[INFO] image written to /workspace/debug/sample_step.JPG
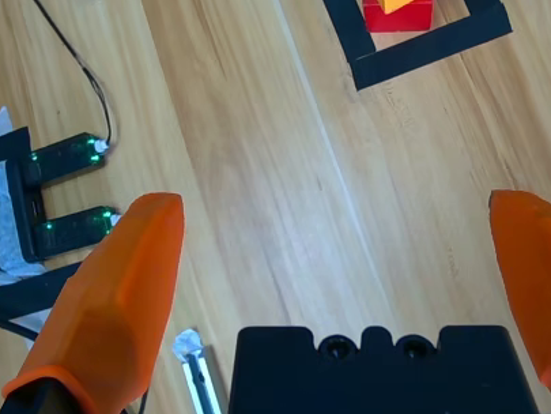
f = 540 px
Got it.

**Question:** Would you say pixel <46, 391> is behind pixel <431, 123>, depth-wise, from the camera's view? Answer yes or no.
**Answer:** No.

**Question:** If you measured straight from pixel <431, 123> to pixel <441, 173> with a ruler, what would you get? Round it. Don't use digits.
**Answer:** Three centimetres.

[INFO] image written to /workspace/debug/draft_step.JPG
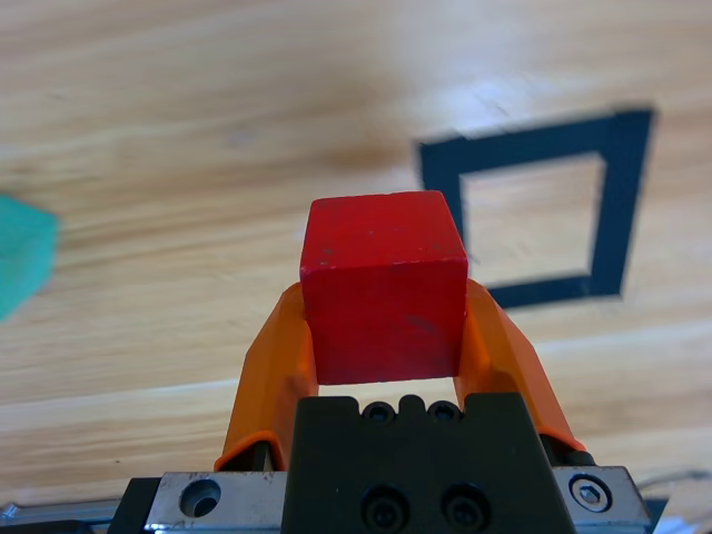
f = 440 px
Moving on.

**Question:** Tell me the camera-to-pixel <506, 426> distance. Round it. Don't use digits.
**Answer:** Seven centimetres.

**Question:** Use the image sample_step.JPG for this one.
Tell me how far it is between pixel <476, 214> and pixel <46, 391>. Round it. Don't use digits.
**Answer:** Twenty-seven centimetres.

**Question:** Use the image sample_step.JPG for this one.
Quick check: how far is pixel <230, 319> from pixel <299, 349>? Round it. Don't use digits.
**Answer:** Twenty-seven centimetres.

